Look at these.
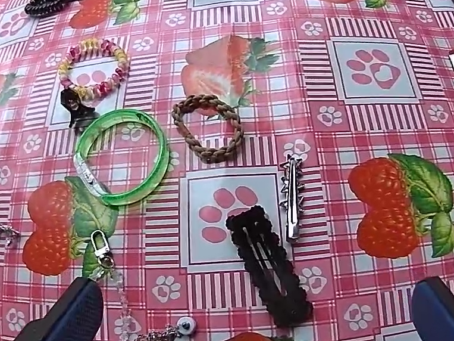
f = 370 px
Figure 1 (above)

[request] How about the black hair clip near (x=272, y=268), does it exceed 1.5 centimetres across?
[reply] Yes.
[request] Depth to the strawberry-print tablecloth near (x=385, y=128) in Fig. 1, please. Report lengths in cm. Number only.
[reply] 27.7
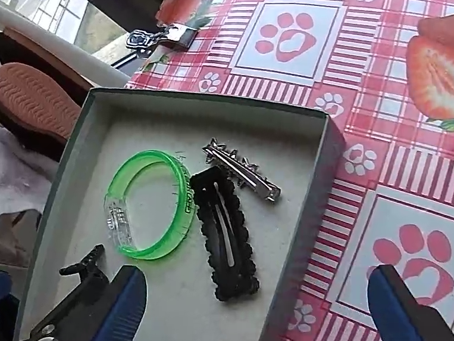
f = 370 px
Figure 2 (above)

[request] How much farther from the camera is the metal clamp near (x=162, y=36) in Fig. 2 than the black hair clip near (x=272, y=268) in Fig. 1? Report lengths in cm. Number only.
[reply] 7.3
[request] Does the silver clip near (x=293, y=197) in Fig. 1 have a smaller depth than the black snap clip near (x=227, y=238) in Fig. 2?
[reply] No.
